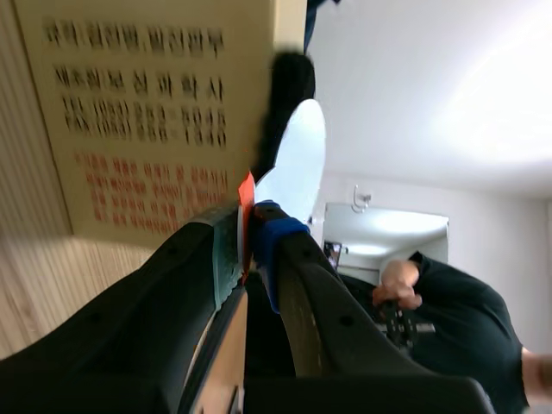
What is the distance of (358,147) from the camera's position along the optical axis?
2.102m

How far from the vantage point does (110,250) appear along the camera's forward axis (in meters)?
0.221

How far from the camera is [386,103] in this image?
5.319ft

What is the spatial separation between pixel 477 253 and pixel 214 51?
8.720ft

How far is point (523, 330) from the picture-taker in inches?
86.95

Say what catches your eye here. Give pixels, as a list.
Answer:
- person (466, 320)

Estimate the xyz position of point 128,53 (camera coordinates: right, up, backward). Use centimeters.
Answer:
(-5.7, 5.6, -12.5)

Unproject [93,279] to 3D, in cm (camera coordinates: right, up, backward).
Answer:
(-11.6, -4.6, -20.7)

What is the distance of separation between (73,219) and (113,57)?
8.6cm

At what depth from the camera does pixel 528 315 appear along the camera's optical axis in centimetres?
222.4

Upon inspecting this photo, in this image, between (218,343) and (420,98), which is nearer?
(218,343)

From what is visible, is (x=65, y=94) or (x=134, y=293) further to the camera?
(x=65, y=94)

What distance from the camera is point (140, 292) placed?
0.231 feet

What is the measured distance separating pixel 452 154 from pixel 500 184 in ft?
1.791

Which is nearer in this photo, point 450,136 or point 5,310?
point 5,310

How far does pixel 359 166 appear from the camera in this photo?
235.2 centimetres

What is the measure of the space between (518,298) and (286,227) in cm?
274.9

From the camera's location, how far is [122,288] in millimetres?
72
